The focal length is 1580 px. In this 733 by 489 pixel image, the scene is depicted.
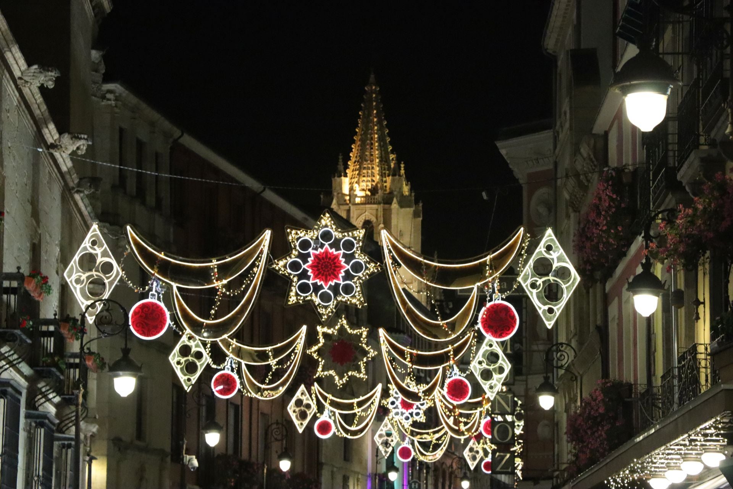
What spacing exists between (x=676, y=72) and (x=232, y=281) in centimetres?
3247

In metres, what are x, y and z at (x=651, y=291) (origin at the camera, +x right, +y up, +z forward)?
(3.17, -0.52, 17.53)

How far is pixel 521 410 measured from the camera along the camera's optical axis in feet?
163

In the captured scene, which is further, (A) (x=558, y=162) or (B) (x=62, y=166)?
(A) (x=558, y=162)

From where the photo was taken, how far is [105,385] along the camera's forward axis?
39.0m

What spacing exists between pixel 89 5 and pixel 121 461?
1160 centimetres

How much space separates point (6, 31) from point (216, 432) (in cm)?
1266

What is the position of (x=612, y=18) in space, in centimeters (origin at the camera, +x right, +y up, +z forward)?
(559, 515, 3591)

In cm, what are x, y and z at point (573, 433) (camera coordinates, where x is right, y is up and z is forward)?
(365, -332, 2777)

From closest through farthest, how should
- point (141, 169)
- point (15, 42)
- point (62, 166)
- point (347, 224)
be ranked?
1. point (15, 42)
2. point (62, 166)
3. point (141, 169)
4. point (347, 224)

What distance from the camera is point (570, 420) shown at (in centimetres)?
2827

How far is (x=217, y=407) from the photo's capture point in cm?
4903

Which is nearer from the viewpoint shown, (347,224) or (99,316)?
(99,316)

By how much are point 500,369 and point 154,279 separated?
16.2 metres

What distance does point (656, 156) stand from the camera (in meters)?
24.1

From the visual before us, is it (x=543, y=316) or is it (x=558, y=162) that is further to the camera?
(x=558, y=162)

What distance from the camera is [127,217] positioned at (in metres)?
41.5

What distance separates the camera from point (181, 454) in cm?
4519

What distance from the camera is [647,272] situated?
17.6 m

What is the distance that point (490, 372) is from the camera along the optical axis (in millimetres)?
45656

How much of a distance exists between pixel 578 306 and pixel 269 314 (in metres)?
19.7

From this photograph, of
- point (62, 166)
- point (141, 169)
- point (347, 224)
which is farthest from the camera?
point (347, 224)

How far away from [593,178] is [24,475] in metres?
15.1
